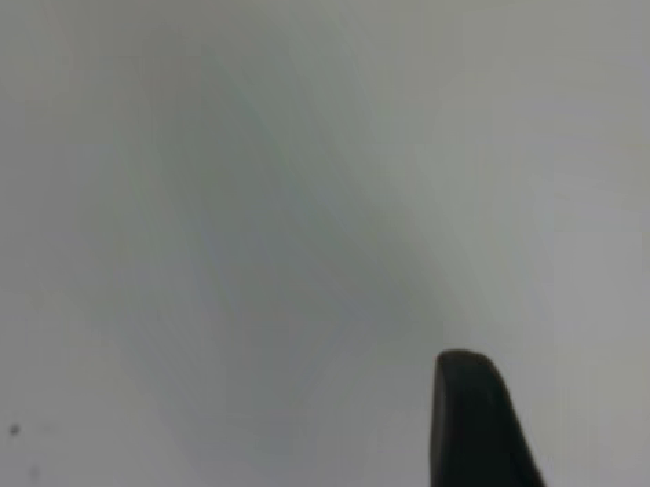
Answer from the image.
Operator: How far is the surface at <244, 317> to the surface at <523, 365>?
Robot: That's roughly 12.6 centimeters.
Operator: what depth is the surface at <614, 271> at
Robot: The camera is 37.5 centimeters from the surface at <614, 271>.
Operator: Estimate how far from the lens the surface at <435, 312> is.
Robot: Depth: 37.9 centimeters.
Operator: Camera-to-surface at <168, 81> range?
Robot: 38.7 centimeters, roughly.
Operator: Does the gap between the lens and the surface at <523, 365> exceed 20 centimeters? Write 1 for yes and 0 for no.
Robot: 1
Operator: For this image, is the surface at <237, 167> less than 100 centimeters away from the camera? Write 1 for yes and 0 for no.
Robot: 1
